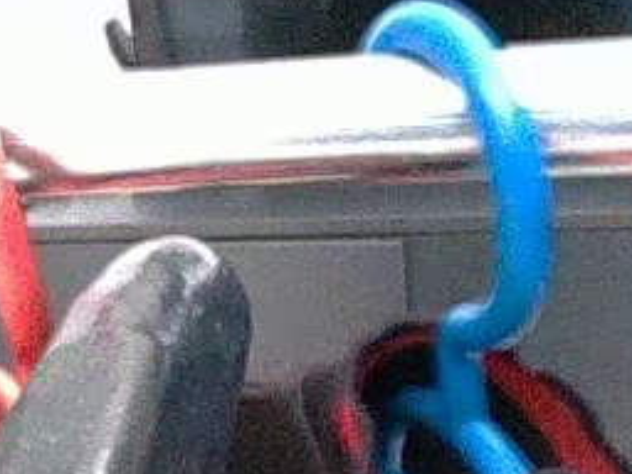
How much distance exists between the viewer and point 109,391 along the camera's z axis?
0.225 feet

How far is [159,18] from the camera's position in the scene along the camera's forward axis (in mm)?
1065

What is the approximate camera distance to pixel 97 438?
2.54 inches

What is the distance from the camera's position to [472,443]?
149mm

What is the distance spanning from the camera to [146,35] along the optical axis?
107.5cm

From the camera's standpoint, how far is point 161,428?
2.67 inches
